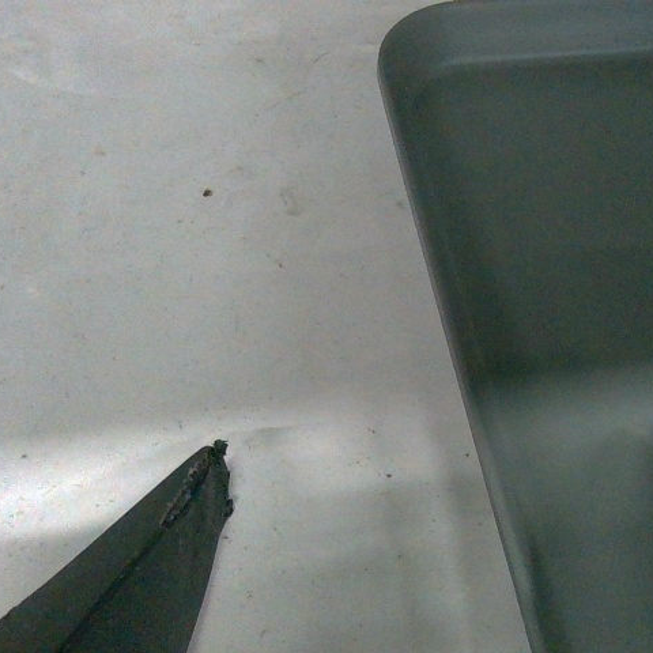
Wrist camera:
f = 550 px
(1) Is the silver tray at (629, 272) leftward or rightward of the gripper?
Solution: right
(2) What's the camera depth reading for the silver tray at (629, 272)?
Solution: 0.134 metres
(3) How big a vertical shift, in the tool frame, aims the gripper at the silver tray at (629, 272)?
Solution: 0.016 metres up
